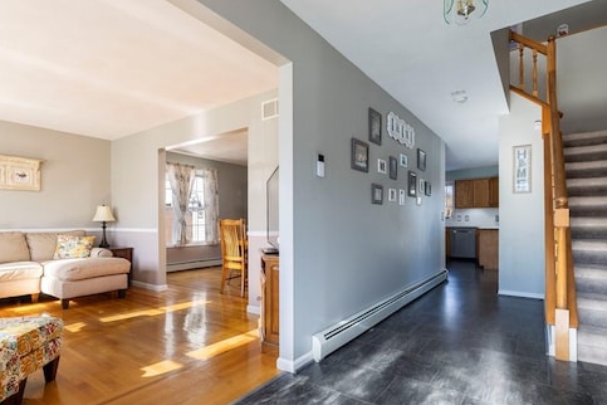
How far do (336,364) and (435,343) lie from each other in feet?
3.17

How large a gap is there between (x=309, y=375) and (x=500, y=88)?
11.9ft

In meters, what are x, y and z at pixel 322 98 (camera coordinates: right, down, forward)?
(0.15, -0.81, 2.65)

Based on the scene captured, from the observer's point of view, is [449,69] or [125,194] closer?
[449,69]

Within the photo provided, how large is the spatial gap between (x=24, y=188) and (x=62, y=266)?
5.94 ft

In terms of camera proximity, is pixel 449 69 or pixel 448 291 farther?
pixel 448 291

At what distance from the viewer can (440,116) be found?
15.3 feet

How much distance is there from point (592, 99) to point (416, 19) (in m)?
4.19

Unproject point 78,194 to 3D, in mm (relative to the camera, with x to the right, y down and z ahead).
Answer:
(-3767, -112, 5600)

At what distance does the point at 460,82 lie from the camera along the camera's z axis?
3547 mm

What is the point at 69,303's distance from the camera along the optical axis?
4.26 metres

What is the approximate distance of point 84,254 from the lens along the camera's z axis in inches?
195

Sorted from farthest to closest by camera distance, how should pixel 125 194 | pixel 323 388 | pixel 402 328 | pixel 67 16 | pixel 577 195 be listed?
pixel 125 194, pixel 577 195, pixel 402 328, pixel 67 16, pixel 323 388

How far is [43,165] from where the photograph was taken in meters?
5.28

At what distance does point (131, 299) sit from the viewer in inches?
177

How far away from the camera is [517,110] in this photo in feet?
15.0

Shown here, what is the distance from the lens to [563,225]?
246 centimetres

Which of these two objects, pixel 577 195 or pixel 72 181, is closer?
pixel 577 195

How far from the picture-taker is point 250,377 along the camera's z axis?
2.17 metres

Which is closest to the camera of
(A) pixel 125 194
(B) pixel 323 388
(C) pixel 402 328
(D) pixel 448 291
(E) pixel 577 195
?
(B) pixel 323 388

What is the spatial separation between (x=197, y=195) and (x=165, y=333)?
4789 millimetres

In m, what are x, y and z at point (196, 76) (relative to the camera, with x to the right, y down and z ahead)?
(-1.07, -1.26, 3.44)

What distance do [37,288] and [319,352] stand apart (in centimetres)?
422
